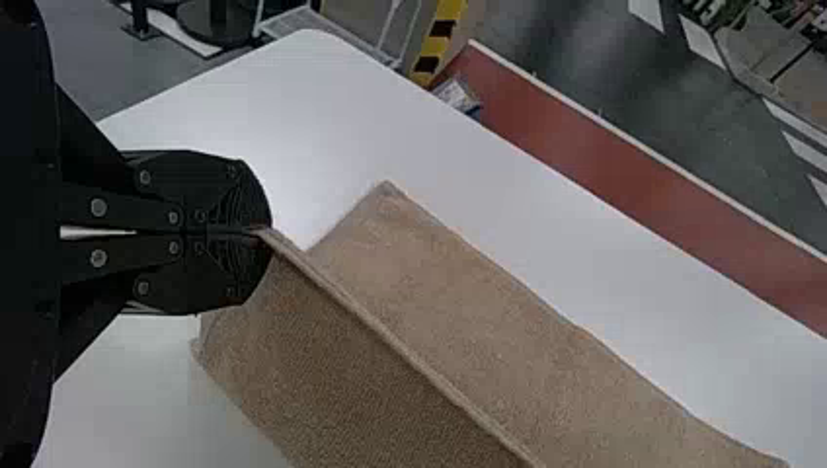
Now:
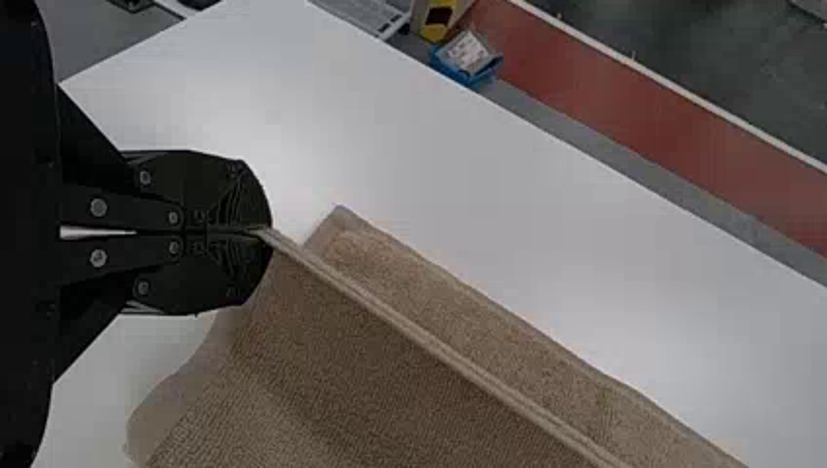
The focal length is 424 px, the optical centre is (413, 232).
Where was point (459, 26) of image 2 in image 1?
[445, 73]
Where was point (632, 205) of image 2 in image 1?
[597, 217]
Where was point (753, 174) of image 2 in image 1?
[705, 224]
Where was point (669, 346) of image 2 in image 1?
[624, 318]
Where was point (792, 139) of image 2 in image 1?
[738, 196]
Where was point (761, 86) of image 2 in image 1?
[711, 148]
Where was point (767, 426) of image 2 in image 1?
[695, 380]
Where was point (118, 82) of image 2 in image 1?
[210, 91]
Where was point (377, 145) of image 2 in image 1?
[403, 154]
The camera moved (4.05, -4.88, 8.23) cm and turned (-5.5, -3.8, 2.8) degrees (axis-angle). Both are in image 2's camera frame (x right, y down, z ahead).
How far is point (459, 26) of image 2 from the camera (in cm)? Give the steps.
Same point in image 1: (445, 73)
Lens distortion: small
With the camera's turn undone = (445, 73) rotated by (5.5, 3.8, -2.8) degrees = (466, 21)
Shift in x = 466 − 459 = 7 px, too small to triangulate
Estimated depth ≈ 220.1 cm
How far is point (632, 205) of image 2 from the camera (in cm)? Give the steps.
Same point in image 1: (597, 217)
Lens distortion: small
With the camera's turn undone = (597, 217) rotated by (5.5, 3.8, -2.8) degrees = (631, 165)
Shift in y = 165 − 205 = -40 px
Pixels from centre = 165 − 232 = -67 px
Depth = (focal length × move down − pixels from centre × move ahead) ÷ shift = (424 × (-4.88) − (-67) × 8.23) ÷ (-40) = (-2069.12 − (-551.41)) ÷ (-40) = -1517.71 ÷ (-40) = 37.9 cm
